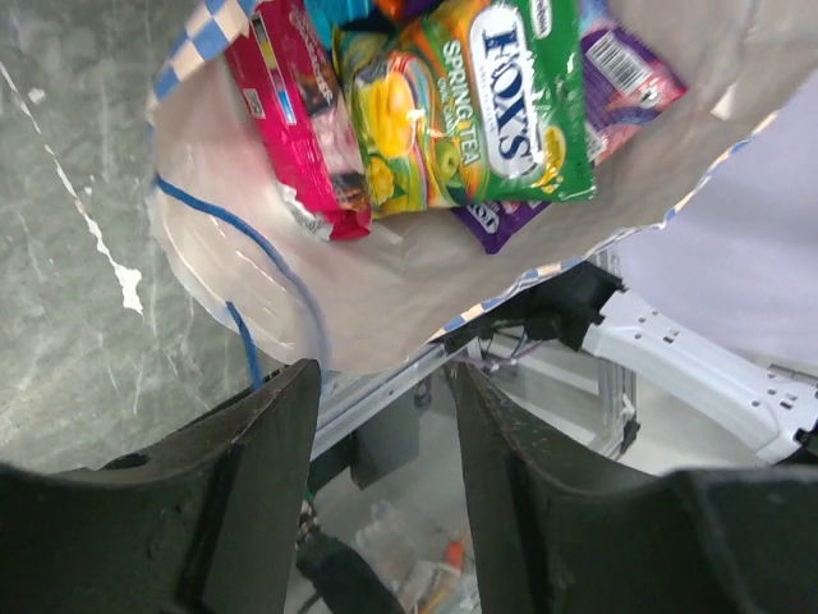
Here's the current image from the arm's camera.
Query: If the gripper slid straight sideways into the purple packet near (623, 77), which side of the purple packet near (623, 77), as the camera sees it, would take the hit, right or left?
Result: left
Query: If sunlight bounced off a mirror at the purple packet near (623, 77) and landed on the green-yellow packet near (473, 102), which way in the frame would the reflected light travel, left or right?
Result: left
